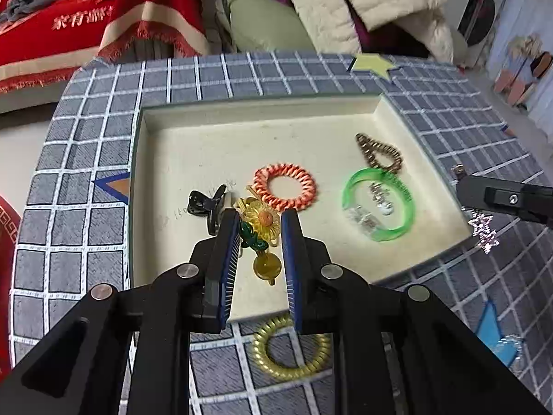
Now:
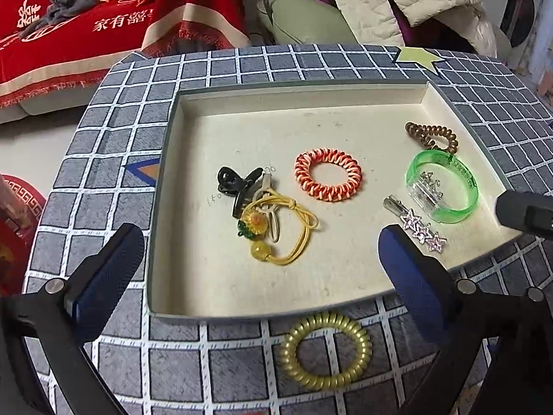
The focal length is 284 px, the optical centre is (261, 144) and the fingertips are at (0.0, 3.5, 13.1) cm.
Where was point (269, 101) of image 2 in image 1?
[228, 114]
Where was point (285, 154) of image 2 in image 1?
[243, 166]
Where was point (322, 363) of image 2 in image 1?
[289, 357]
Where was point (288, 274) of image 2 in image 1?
[252, 281]
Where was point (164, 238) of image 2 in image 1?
[139, 251]
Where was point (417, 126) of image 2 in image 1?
[366, 138]
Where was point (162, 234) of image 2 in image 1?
[137, 249]
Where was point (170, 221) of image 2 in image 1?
[142, 235]
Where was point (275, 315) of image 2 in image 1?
[242, 317]
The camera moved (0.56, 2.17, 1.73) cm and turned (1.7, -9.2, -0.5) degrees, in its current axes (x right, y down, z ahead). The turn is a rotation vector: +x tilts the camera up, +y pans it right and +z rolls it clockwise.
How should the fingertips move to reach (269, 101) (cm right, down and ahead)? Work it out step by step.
In image 1: (228, 114)
Lens distortion: small
With the camera's turn undone = (228, 114) rotated by (-1.7, 9.2, 0.5) degrees = (274, 123)
Disparity in y = 123 - 101 = 22 px
Pixels from centre = 123 - 144 = -21 px
Depth = (focal length * move down - pixels from centre * move ahead) / disparity = (284 * 2.17 - (-21) * 1.73) / 22 = (616.28 - (-36.33)) / 22 = 652.61 / 22 = 29.7 cm
Right of the camera = (x - centre x) * depth / focal length = (269 - 261) * 29.7 / 284 = 0.8 cm
Down from the camera = (y - centre y) * depth / focal length = (101 - 144) * 29.7 / 284 = -4.5 cm
Offset = (right, down, depth) - fingertips = (0.8, -4.5, 29.7) - (0.0, 3.5, 13.1) = (0.8, -8.0, 16.6) cm
Would the fingertips close on that exact spot? no
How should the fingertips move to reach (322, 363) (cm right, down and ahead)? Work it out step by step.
In image 1: (289, 357)
Lens distortion: too large to triangulate
Depth: about 13.2 cm
Right of the camera: about 3.7 cm
Down from the camera: about 13.3 cm
Offset = (right, down, depth) - fingertips = (3.7, 13.3, 13.2) - (0.0, 3.5, 13.1) = (3.7, 9.8, 0.1) cm
Would the fingertips close on that exact spot? no
